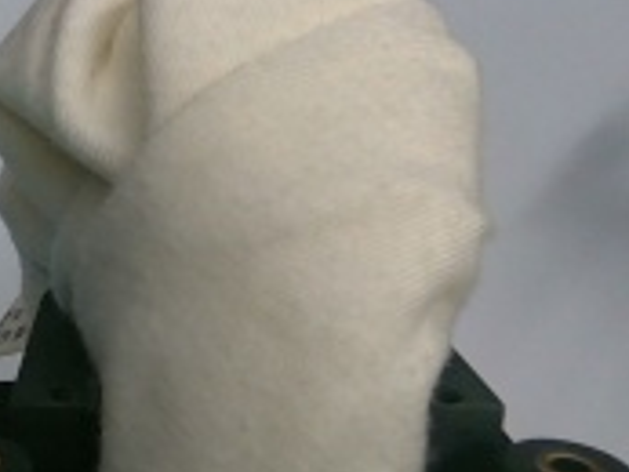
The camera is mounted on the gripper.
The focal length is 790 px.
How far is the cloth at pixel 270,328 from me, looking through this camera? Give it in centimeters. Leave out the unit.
7.0
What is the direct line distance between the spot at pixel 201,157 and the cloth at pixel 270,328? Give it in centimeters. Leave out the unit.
1.7
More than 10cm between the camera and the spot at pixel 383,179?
No
